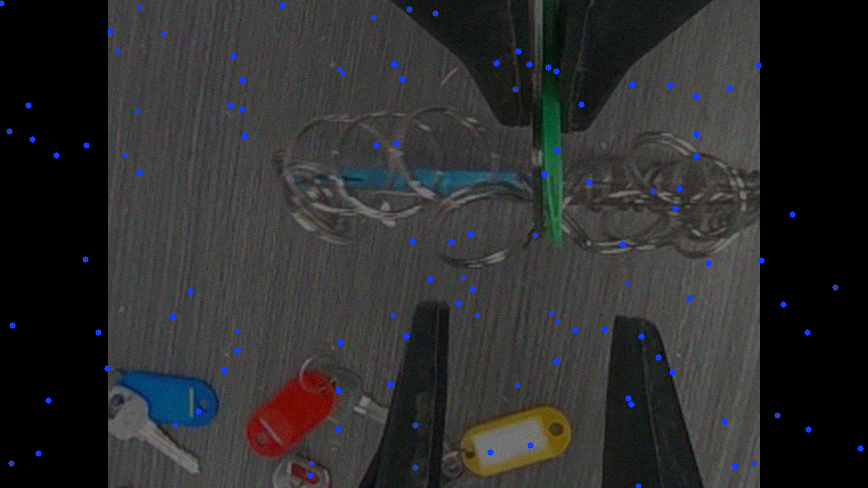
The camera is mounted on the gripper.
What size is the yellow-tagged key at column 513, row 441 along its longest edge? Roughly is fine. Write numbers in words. five centimetres
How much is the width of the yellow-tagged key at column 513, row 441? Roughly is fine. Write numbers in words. two centimetres
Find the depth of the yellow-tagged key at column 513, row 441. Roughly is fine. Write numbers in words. thirty-three centimetres
